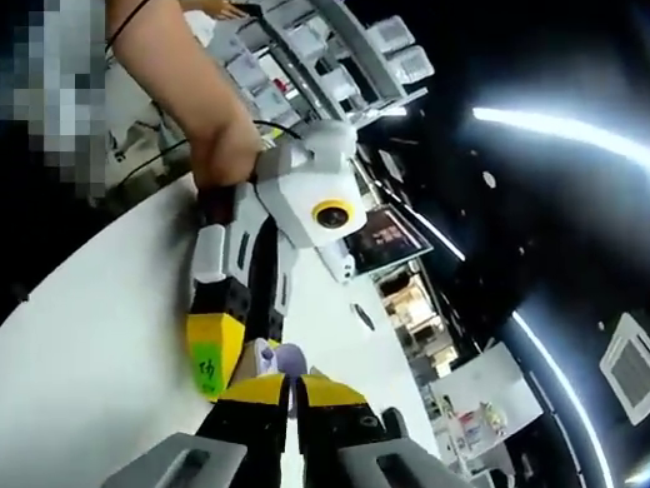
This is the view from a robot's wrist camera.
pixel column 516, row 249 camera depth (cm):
280
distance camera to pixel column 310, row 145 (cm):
17
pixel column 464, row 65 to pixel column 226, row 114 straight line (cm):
283
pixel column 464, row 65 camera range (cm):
191
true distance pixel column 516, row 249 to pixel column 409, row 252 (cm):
312
